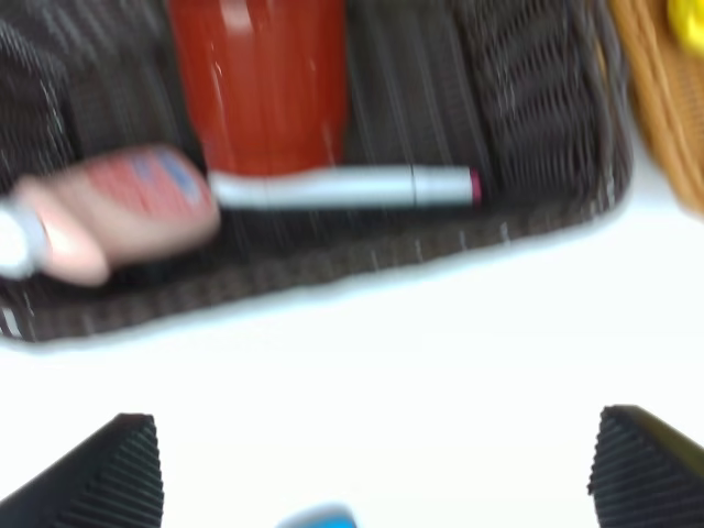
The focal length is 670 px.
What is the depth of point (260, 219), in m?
0.366
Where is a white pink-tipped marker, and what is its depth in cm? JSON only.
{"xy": [342, 187], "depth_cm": 35.7}
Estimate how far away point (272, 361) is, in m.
0.370
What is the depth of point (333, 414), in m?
0.372
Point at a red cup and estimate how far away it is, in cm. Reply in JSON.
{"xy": [259, 83], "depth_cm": 29.8}
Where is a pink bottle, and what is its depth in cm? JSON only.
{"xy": [111, 215], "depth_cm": 29.6}
